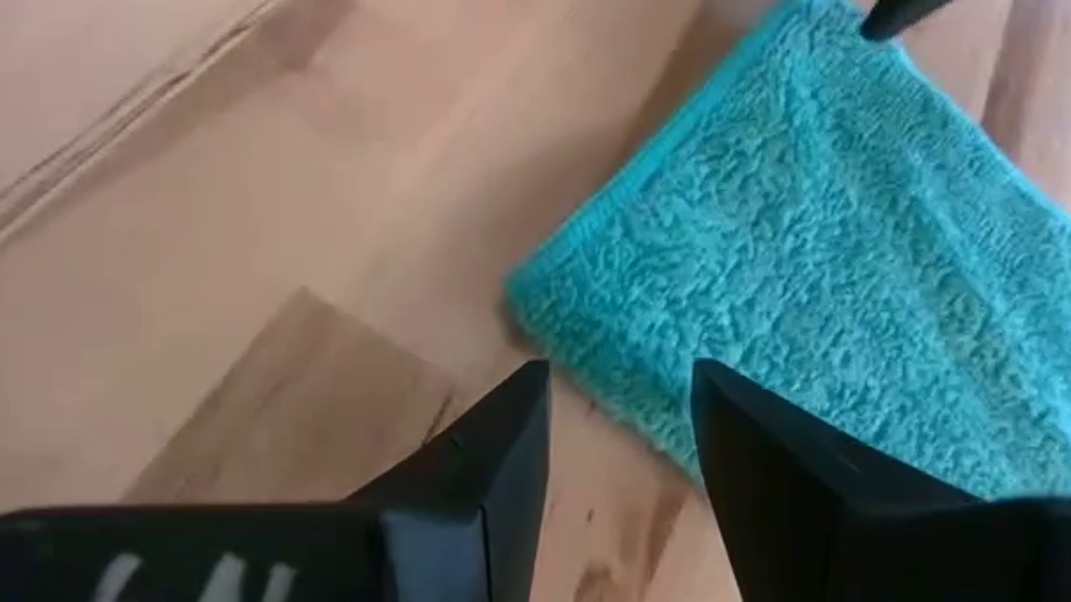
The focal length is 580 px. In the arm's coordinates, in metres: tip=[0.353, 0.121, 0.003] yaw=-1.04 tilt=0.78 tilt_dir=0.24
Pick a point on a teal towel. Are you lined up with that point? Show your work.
Teal towel: pixel (820, 245)
Where the gripper would land if lowered vertically: (609, 393)
Error right in the picture ≈ 0.057 m
Error up in the picture ≈ 0.040 m
Picture right, in the arm's axes = (cos(yaw), sin(yaw)) = (cos(-1.04), sin(-1.04)) = (0.506, -0.862)
Picture up, in the arm's axes = (-sin(yaw), cos(yaw)) = (0.862, 0.506)
Move = error right * picture right + error up * picture up = 0.057 * (0.506, -0.862) + 0.040 * (0.862, 0.506) = (0.063, -0.029) m
Target = tip + move = (0.353, 0.121) + (0.063, -0.029) = (0.416, 0.092) m
Distance to move = sqrt(0.063^2 + (-0.029)^2) = 0.069 m
Lined up (within 0.02 m)? 0.069 >= 0.02, so no
